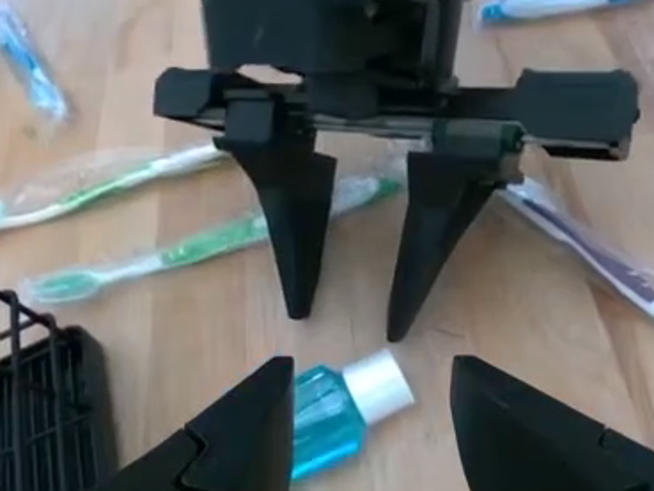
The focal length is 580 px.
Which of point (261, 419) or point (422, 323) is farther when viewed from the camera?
point (422, 323)

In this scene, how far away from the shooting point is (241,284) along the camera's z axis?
0.26 m

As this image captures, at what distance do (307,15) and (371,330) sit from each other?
0.417 feet

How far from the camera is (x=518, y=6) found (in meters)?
0.30

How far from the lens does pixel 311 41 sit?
15.4 cm

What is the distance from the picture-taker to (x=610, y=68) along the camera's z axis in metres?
0.27

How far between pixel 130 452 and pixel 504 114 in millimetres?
193

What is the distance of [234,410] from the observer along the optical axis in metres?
0.08

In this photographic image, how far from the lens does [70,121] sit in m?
0.36

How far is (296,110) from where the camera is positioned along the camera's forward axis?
22.3 cm

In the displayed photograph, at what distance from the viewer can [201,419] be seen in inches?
3.01

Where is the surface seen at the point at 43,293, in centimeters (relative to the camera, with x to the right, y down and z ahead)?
(-14.6, 2.5, 29.0)

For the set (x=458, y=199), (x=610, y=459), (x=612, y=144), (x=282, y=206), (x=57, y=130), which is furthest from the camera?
(x=57, y=130)

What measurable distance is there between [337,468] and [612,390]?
0.329 feet

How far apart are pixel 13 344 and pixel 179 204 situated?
11.3cm

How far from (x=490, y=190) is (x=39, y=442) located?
20.7 cm

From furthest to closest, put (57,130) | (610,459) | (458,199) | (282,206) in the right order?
(57,130)
(282,206)
(458,199)
(610,459)

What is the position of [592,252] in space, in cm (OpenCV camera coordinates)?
(10.3, 0.3, 22.4)

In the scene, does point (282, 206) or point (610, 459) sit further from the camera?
point (282, 206)

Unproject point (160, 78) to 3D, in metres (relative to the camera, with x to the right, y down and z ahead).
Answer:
(-0.067, -0.067, 0.234)

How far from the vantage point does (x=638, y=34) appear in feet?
0.91

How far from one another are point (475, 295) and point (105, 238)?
0.19 m

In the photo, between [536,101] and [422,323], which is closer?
[536,101]
